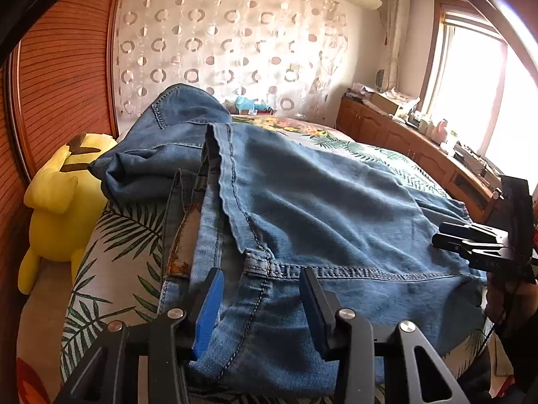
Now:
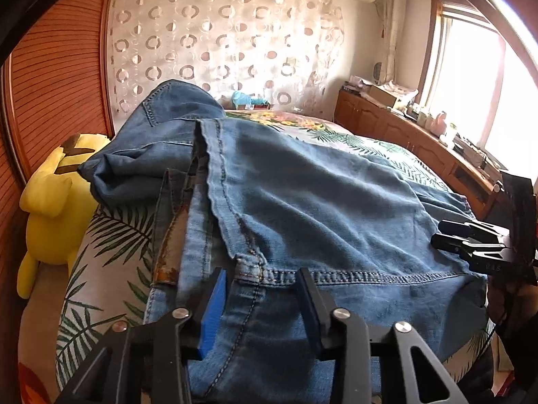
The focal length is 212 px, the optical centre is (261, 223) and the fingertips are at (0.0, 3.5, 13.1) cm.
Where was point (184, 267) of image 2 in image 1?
[196, 261]
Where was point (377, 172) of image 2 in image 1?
[377, 178]
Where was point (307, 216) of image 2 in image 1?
[311, 216]
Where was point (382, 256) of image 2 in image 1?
[381, 256]
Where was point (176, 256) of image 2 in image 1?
[188, 251]
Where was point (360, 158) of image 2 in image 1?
[361, 164]
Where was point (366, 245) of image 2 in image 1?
[366, 246]
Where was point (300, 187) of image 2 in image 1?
[304, 190]
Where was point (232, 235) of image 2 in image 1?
[242, 231]
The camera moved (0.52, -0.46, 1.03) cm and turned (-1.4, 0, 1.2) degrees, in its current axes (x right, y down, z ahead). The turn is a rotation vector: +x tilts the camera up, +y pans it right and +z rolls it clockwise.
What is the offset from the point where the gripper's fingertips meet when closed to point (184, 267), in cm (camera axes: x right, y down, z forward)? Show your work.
In image 1: (196, 261)
Lens distortion: too large to triangulate
Estimated depth ≈ 11.1 cm
Right of the camera ≈ -4.3 cm
Down from the camera ≈ 2.5 cm
From the fingertips = (right, down, depth) − fingertips = (-4.3, 2.5, 11.1) − (0.0, 3.5, 13.1) = (-4.3, -1.0, -2.0) cm
Would the fingertips close on that exact spot? maybe
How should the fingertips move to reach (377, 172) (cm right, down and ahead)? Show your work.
In image 1: (377, 178)
Lens distortion: too large to triangulate
Estimated depth ≈ 21.9 cm
Right of the camera ≈ 13.7 cm
Down from the camera ≈ -6.0 cm
From the fingertips = (right, down, depth) − fingertips = (13.7, -6.0, 21.9) − (0.0, 3.5, 13.1) = (13.7, -9.5, 8.8) cm
Would the fingertips close on that exact spot? no
